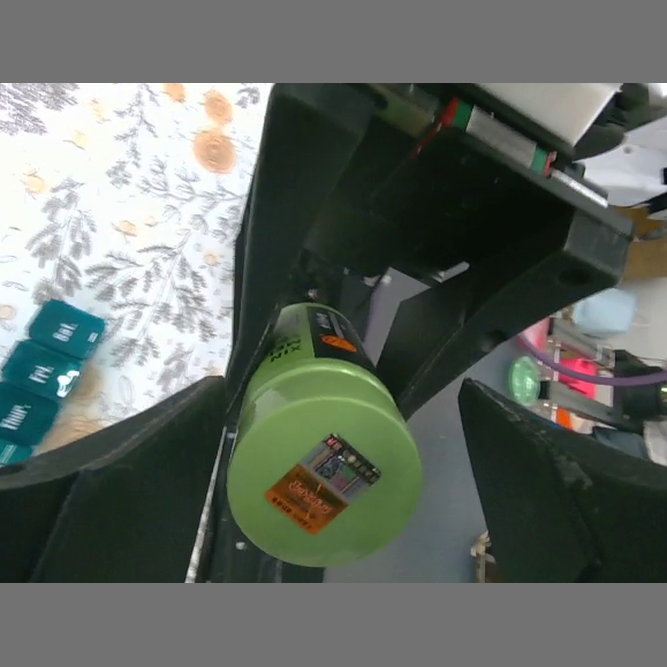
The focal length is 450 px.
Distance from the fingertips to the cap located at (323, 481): 1.6 in.
